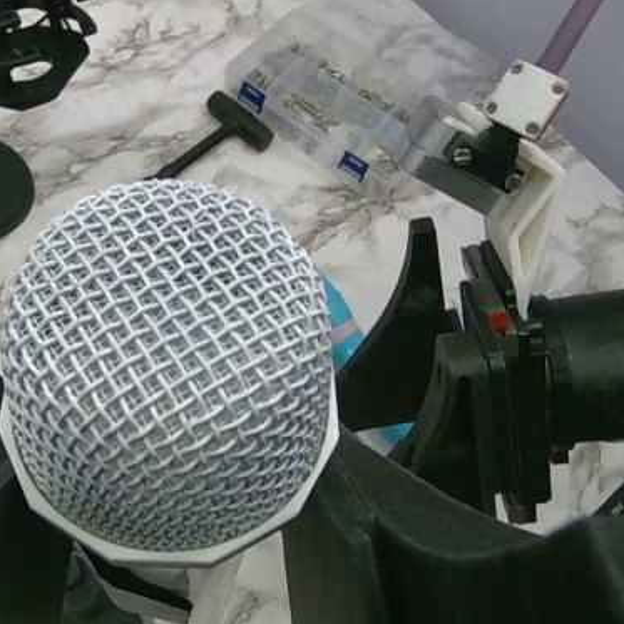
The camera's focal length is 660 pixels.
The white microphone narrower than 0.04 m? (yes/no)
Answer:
no
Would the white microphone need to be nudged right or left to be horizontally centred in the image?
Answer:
right
